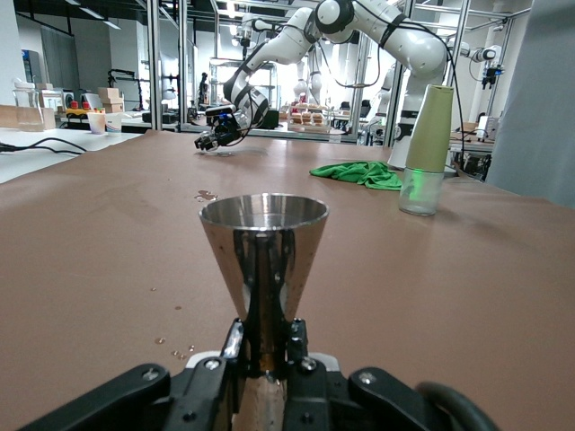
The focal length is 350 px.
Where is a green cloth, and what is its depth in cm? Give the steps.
Position in the image: (372, 174)
Edges: (311, 170), (397, 177)
Apparent span = √((397 - 311)² + (177 - 170)²) = 86 px
True span ≈ 23.2 cm
Distance from the camera = focal length · true span / apparent span = 350 · 23.2 / 86 = 94.4 cm
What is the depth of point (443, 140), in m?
0.615
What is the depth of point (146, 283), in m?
0.349
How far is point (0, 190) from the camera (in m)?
0.598
